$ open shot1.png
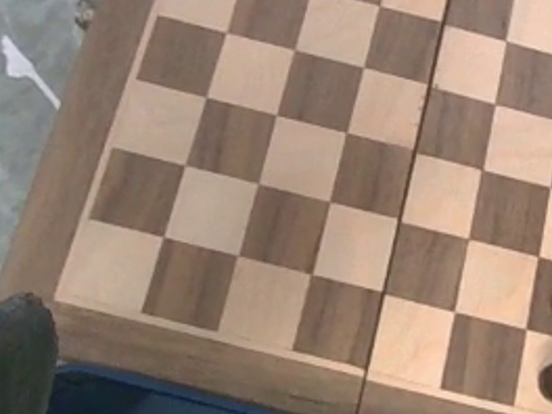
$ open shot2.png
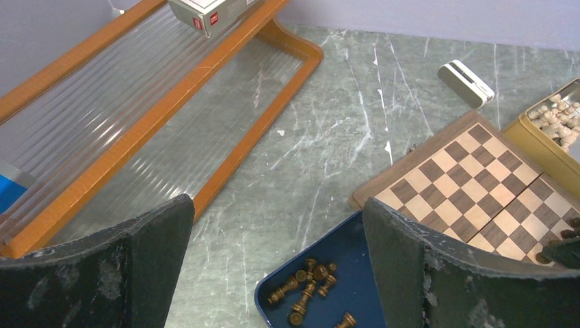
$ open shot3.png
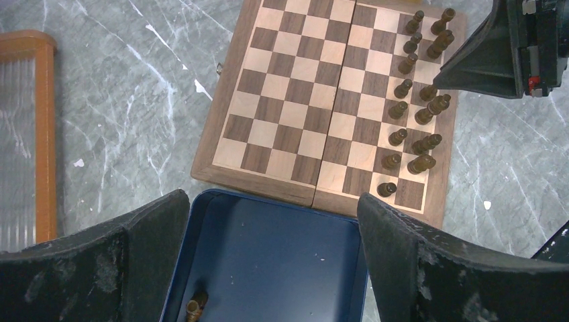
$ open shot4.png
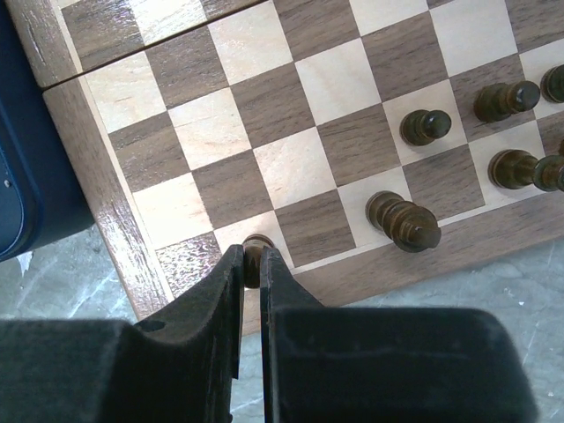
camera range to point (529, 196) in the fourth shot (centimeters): 17.6
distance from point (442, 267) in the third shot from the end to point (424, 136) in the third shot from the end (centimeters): 48.1
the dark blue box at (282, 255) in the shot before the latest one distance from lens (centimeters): 33.2
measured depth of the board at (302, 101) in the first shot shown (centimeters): 37.5
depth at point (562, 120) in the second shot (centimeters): 51.4
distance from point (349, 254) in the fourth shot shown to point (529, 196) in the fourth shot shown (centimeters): 8.5
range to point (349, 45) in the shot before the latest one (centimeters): 36.3
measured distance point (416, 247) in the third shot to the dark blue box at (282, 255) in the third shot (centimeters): 26.5
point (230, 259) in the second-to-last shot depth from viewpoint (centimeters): 33.2
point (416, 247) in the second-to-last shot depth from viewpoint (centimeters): 8.3
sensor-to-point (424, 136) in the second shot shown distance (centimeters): 50.5
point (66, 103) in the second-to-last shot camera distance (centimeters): 38.0
